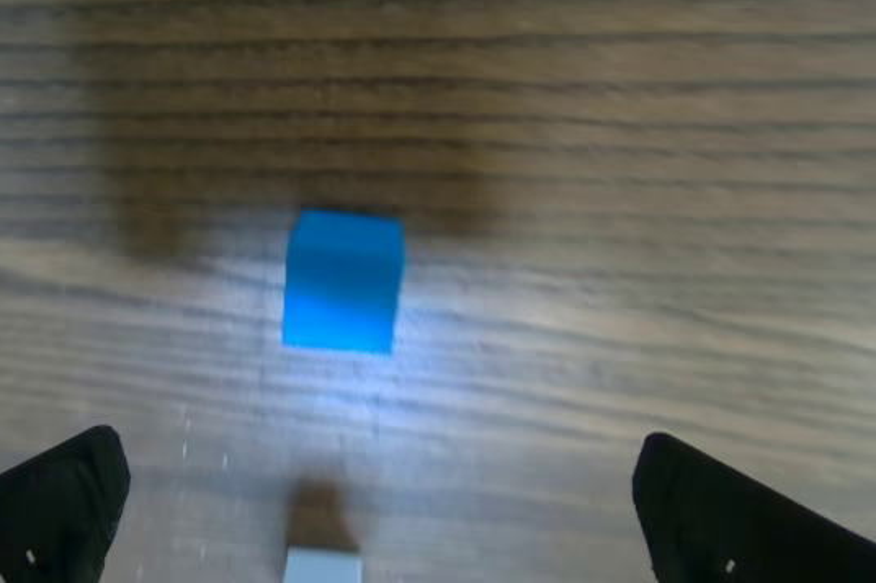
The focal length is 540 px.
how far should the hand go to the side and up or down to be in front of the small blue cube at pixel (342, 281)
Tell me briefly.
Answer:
That's 0.4 inches left and 0.7 inches up.
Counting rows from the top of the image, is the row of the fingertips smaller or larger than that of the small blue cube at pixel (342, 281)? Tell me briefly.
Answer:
The row number is larger for the fingertips.
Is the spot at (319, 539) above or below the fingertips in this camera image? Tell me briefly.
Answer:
In the camera image, the spot at (319, 539) is below the fingertips.
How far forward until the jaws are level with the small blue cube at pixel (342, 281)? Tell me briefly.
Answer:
1.5 inches ahead.
